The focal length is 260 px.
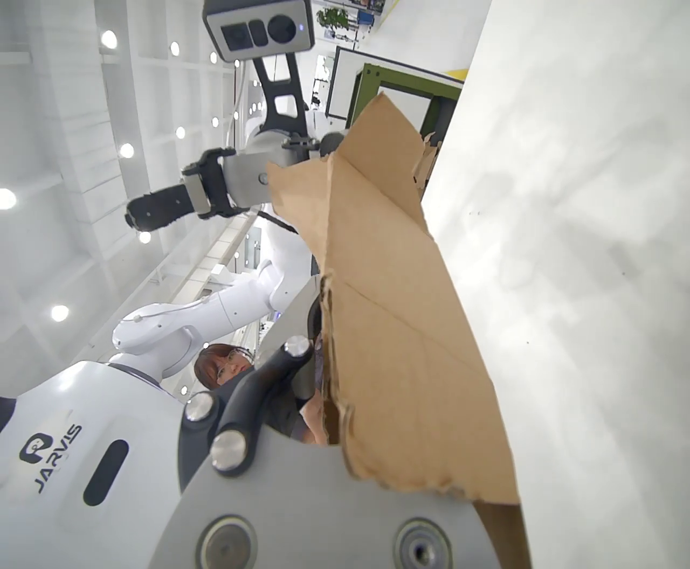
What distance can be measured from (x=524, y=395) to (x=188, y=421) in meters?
0.327

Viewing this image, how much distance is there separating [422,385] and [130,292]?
19.520 feet

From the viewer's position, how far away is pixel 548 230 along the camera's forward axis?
26.2cm

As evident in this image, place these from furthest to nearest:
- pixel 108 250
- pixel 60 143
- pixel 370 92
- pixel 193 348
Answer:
1. pixel 108 250
2. pixel 60 143
3. pixel 370 92
4. pixel 193 348

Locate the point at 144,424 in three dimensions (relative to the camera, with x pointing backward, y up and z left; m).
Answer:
(-0.318, -0.201, 0.249)

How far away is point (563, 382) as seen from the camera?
221mm

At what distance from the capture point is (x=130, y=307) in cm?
454.5

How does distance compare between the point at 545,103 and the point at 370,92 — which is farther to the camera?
the point at 370,92

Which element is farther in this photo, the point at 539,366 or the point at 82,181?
the point at 82,181

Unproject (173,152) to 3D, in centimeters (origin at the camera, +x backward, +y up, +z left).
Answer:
(-503.0, 241.7, 324.6)

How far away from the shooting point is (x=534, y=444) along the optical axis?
238mm

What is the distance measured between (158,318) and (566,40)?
0.723 m

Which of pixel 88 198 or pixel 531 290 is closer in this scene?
pixel 531 290

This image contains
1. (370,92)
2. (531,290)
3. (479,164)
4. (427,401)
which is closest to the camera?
(427,401)

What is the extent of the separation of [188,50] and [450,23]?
535.1 cm

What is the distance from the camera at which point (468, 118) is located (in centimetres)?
42.7

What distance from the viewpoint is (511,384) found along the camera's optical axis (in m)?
0.281

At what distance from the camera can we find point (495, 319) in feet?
1.054

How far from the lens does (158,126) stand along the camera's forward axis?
178.44 inches

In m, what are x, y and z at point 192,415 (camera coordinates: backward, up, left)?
(-0.068, -0.039, 0.039)

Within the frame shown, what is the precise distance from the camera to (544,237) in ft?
0.874

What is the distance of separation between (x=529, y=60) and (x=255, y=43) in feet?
1.184

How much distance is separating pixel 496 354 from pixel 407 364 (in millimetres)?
319
